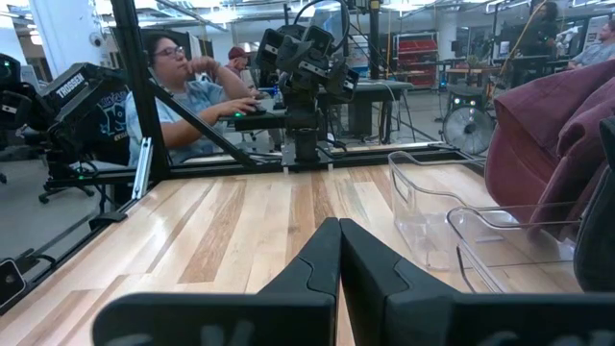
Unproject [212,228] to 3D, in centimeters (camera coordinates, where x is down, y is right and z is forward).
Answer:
(8.7, -15.8, 51.2)

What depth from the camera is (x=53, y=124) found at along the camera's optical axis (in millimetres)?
693

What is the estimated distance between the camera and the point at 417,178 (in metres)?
0.659

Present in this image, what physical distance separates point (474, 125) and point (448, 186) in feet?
10.574

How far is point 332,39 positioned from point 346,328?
0.477 metres

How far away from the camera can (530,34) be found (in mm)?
3826

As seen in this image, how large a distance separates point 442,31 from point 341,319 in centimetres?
462.9

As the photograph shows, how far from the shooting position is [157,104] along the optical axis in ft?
2.502

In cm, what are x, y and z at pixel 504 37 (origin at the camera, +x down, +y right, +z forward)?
(-174.4, 249.4, 392.3)

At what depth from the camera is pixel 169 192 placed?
677 mm

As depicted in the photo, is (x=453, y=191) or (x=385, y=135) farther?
(x=385, y=135)

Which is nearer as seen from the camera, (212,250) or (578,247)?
(578,247)

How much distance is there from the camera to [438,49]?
13.576 feet

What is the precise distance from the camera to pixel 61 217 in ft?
8.453

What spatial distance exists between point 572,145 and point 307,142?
51.4 centimetres

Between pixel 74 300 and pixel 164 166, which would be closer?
pixel 74 300

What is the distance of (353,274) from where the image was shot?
0.081 meters
